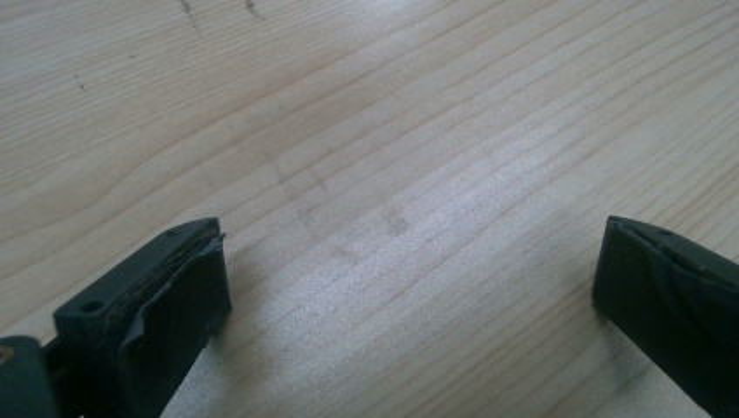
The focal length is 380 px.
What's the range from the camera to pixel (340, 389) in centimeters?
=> Approx. 8.9 centimeters
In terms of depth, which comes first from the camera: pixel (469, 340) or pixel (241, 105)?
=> Pixel (469, 340)
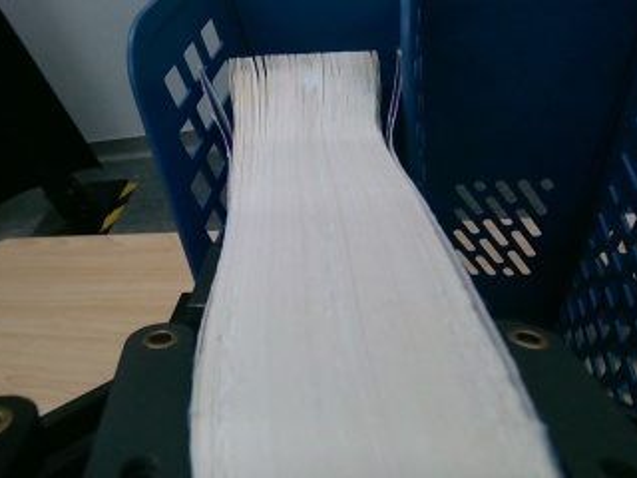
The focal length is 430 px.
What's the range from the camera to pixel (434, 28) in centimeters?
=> Approx. 18.5 centimeters
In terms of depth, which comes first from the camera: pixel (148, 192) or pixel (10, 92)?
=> Pixel (10, 92)
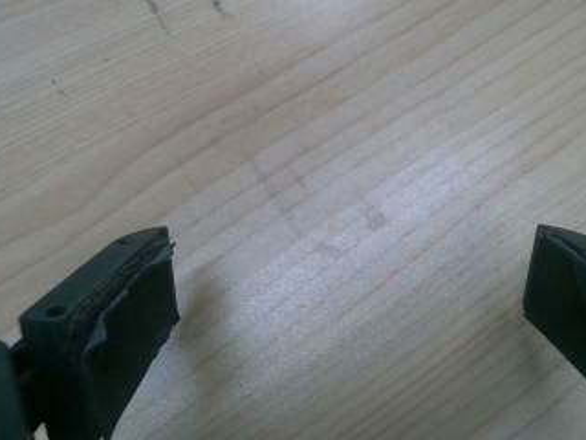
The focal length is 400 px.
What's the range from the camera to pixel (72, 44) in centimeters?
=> Approx. 14.5 centimeters
